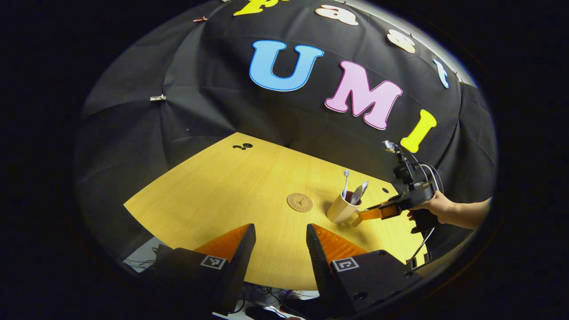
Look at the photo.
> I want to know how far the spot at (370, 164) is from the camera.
29.6 in
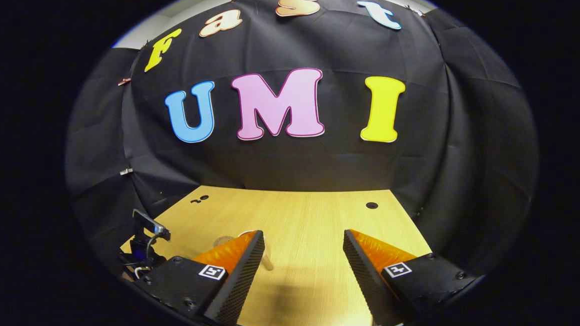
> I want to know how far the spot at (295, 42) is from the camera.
17.4 in
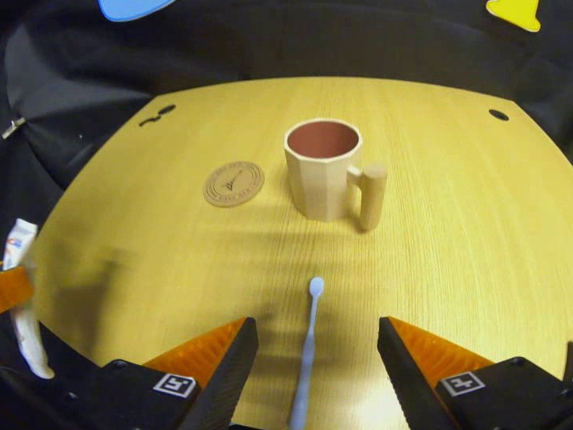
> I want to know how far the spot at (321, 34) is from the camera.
15.7 in
